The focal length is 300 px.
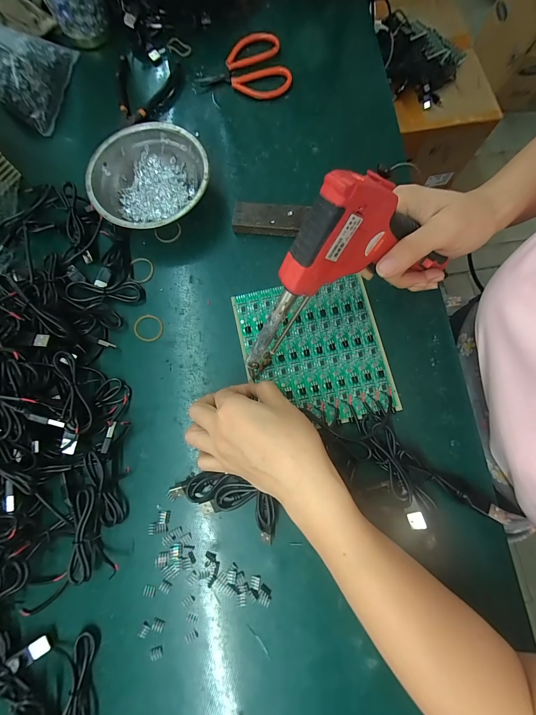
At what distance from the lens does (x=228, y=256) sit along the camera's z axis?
338 millimetres

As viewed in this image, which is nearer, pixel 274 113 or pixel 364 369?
pixel 364 369

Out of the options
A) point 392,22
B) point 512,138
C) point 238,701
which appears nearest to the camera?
point 238,701

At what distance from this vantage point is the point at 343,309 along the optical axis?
12.52 inches

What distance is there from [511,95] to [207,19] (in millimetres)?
1396

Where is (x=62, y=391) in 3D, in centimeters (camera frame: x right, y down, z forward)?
(-19.7, 3.3, 28.7)

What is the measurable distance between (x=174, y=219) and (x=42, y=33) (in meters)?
0.343

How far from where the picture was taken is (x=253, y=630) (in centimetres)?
26.3

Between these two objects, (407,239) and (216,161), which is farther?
(216,161)

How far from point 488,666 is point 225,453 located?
0.210 m

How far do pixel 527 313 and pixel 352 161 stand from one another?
0.314 meters

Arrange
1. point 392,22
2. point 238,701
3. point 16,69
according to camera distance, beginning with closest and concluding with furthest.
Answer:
point 238,701 → point 16,69 → point 392,22

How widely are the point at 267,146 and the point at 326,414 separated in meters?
0.321

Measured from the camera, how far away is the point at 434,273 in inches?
10.21

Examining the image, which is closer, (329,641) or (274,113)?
(329,641)

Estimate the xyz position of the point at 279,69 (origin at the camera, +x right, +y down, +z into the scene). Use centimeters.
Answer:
(1.4, -35.5, 37.0)

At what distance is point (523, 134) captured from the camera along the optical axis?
125.4cm

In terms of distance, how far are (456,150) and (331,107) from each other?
2.095 feet

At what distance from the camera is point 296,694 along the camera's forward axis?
0.833 feet

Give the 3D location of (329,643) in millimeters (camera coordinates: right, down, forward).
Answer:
(53, 245, 257)

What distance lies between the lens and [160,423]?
30.2 centimetres

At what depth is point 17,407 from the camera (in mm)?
247

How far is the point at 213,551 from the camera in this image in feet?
0.911
